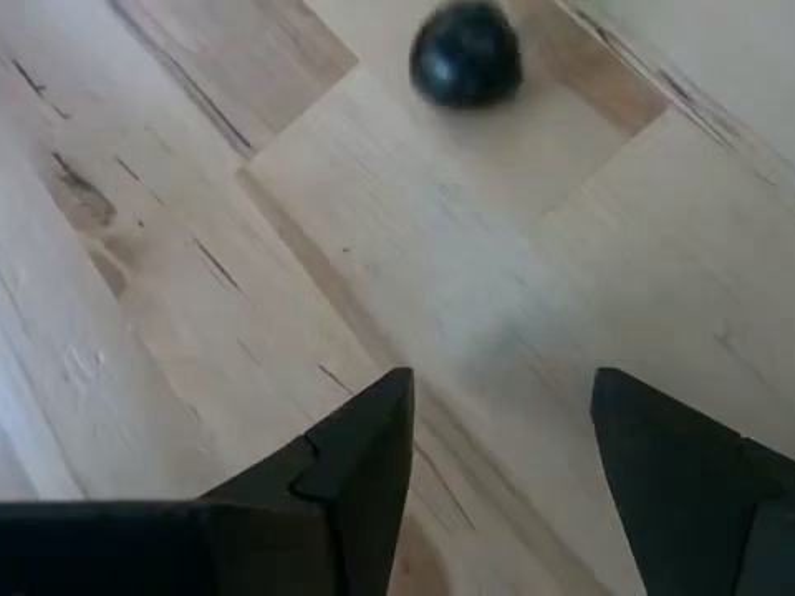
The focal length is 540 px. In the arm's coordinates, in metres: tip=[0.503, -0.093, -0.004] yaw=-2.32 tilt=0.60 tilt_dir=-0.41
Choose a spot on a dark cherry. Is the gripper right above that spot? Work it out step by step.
Dark cherry: at (464, 50)
Going straight down, the gripper lands at: (519, 397)
Offset right in the image ≈ -0.009 m
Offset up in the image ≈ 0.076 m
Image right, in the arm's axes = (cos(yaw), sin(yaw)) = (cos(-2.32), sin(-2.32)) = (-0.681, -0.732)
Image up, in the arm's axes = (-sin(yaw), cos(yaw)) = (0.732, -0.681)
Move = offset right * image right + offset up * image up = -0.009 * (-0.681, -0.732) + 0.076 * (0.732, -0.681) = (0.062, -0.045) m
New position = tip + move = (0.503, -0.093) + (0.062, -0.045) = (0.565, -0.138) m
Distance to move = sqrt(0.062^2 + (-0.045)^2) = 0.077 m
Lined up (within 0.02 m)? 0.077 >= 0.02, so no
